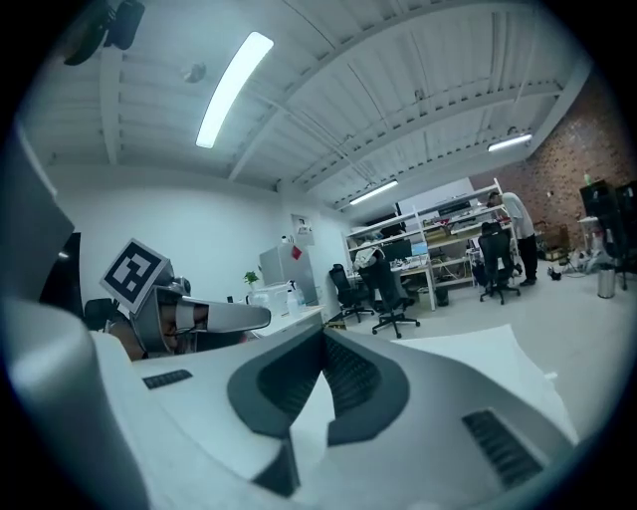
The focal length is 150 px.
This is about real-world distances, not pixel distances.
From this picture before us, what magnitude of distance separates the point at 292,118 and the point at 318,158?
2.936 ft

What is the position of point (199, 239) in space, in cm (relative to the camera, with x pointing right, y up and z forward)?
(-145.6, 16.5, 150.2)

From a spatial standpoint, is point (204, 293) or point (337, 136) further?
point (337, 136)

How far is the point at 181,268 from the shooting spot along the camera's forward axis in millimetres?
1290

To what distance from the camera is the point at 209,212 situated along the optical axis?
1.646m

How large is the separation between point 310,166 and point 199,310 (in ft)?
9.117

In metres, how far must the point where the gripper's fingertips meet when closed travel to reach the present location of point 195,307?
0.116

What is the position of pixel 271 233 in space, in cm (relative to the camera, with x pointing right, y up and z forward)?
(-79.9, 31.8, 232.5)

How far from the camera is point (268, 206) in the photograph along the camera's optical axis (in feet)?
7.842

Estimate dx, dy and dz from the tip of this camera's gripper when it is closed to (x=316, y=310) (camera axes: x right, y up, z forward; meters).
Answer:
(-0.032, -0.415, 1.073)

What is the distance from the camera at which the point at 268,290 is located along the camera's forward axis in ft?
3.803

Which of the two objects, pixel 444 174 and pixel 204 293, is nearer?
pixel 204 293

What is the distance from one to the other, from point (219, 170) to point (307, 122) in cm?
144.3

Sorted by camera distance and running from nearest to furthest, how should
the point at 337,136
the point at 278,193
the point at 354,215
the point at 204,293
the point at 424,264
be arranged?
1. the point at 204,293
2. the point at 337,136
3. the point at 424,264
4. the point at 278,193
5. the point at 354,215

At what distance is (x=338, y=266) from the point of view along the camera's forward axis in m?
2.973

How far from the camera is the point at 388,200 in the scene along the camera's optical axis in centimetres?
365.3

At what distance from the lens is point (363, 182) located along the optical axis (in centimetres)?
328.0

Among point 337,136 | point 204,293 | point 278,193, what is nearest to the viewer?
point 204,293

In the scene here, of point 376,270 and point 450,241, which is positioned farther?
point 450,241

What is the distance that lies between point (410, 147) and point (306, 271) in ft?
9.338

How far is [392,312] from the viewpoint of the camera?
1900 millimetres

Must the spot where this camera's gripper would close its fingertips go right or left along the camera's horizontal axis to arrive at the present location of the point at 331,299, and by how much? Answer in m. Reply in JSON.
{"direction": "right", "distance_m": 0.218}

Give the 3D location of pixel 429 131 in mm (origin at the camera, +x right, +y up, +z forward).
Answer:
(1787, 1997, 1718)

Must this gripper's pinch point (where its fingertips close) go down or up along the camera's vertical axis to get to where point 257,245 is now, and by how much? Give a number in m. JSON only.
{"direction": "up", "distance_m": 0.167}

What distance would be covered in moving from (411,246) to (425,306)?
113.0 cm

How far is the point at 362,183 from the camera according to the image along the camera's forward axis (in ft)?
10.911

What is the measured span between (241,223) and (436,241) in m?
3.565
